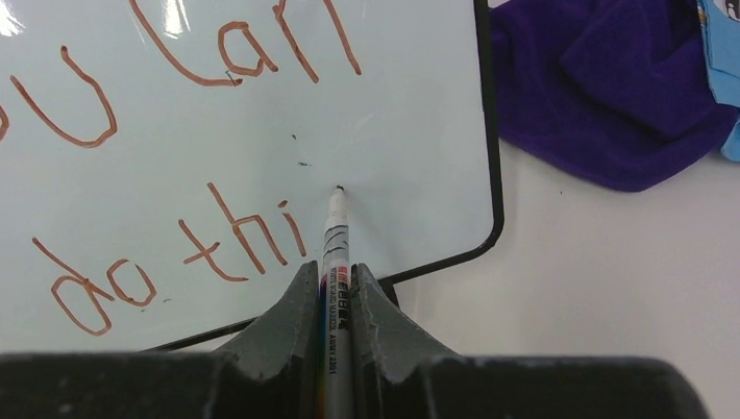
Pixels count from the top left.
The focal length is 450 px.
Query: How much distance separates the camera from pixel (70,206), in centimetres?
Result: 18.8 cm
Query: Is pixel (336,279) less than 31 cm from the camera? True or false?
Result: true
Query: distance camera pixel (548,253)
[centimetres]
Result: 29.3 cm
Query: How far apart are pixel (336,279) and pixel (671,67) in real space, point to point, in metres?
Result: 0.285 m
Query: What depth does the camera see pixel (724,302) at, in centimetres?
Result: 28.1 cm
